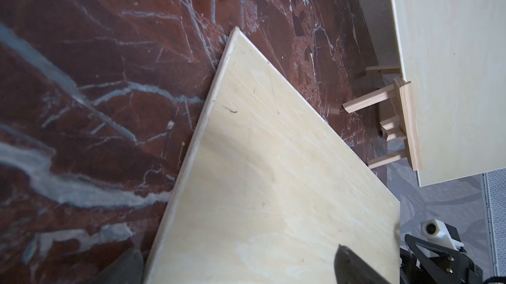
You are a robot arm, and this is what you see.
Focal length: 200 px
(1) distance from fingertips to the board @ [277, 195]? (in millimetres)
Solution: about 81mm
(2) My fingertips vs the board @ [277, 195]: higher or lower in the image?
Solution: lower
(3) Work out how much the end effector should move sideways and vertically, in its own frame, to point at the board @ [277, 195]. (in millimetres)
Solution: right: 35mm and down: 23mm
